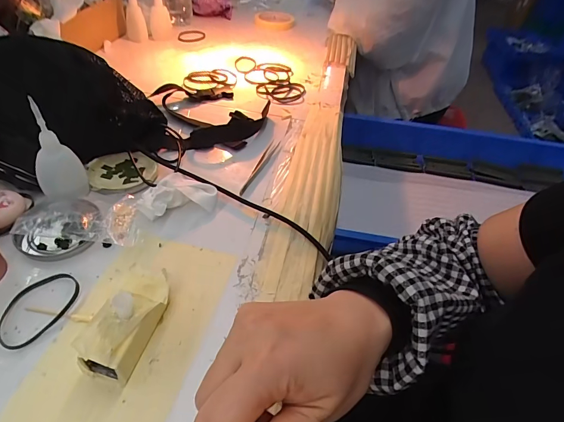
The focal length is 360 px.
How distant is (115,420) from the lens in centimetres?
23.9

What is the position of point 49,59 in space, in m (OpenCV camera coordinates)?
(-0.251, -0.163, 0.368)

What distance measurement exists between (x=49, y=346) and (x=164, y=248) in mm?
125

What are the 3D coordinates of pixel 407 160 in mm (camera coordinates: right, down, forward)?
(271, -109, 789)

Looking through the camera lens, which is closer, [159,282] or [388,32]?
[159,282]

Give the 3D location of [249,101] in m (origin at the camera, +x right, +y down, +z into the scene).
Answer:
(-0.056, -0.185, 0.600)

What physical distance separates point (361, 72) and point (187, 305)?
85.2 cm

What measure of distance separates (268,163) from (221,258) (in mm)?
167

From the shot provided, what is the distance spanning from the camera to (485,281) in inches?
12.75

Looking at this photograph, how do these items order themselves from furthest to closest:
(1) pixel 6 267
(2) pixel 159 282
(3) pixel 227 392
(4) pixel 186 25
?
1. (4) pixel 186 25
2. (1) pixel 6 267
3. (2) pixel 159 282
4. (3) pixel 227 392

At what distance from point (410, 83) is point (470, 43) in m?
0.215

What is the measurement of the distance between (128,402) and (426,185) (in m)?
0.655

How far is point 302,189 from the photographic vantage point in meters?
0.427

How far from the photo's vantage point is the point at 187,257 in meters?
0.347

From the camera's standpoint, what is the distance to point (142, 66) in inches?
28.02

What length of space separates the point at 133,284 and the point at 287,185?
0.716ft

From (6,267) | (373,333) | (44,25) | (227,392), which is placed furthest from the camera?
(44,25)

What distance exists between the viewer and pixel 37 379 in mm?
250

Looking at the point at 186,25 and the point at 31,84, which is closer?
the point at 31,84

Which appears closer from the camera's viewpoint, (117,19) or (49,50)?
(49,50)

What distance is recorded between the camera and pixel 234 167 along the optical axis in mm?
452

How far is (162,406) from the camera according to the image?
24.9 cm

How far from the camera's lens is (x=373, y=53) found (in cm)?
92.7
